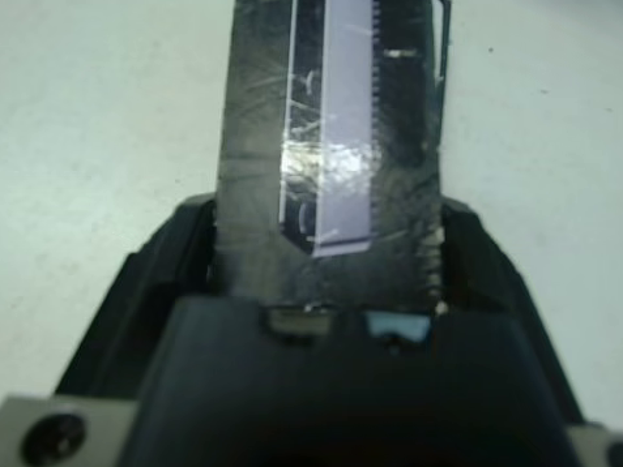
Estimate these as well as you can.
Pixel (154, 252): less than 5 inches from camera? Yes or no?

yes

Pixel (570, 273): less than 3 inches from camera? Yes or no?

no

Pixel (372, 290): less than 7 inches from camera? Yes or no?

yes

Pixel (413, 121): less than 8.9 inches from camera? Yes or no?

yes

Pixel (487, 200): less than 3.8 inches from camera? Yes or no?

no

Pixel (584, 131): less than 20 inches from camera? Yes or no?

yes

